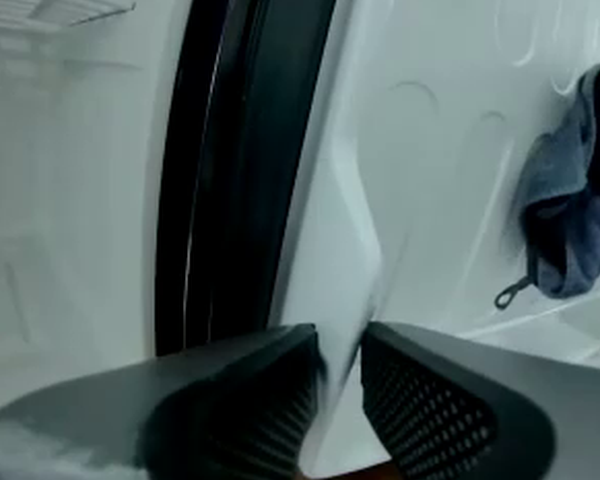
Operator: Checking: how far is the spot at (485, 120) from my camera right now? (in centimetres) Tell me briefly.
Robot: The depth of the spot at (485, 120) is 14.1cm.
Operator: Tell me how far it is between the spot at (500, 270) and the spot at (555, 81). (in centimetres) Use a full sentence.
Robot: The distance from the spot at (500, 270) to the spot at (555, 81) is 13.9cm.
Operator: I need the actual distance from the spot at (269, 106) to the spot at (452, 423), not the on-screen one. (in centimetres) Use a full sentence.
Robot: The Euclidean distance from the spot at (269, 106) to the spot at (452, 423) measures 11.0cm.
Operator: Which is the closer of the two, the spot at (555, 81) or the spot at (277, 151)? Use a full sentence.
Robot: Looking at the spot at (555, 81) and the spot at (277, 151), what sits nearer the lens is the spot at (277, 151).
Operator: What depth does the camera see the spot at (452, 423) at? (in centimetres) Use a full sentence.
Robot: The camera sees the spot at (452, 423) at a depth of 6.5cm.
Operator: Which one is farther, camera-wise: the spot at (500, 270) or the spot at (269, 106)? Use a full sentence.
Robot: Of the pair the spot at (500, 270) and the spot at (269, 106), the one farther out is the spot at (500, 270).
Operator: How far does the camera sit from the spot at (252, 124)? (in centimetres) Use a full sentence.
Robot: The distance between the lens and the spot at (252, 124) is 10.8cm.
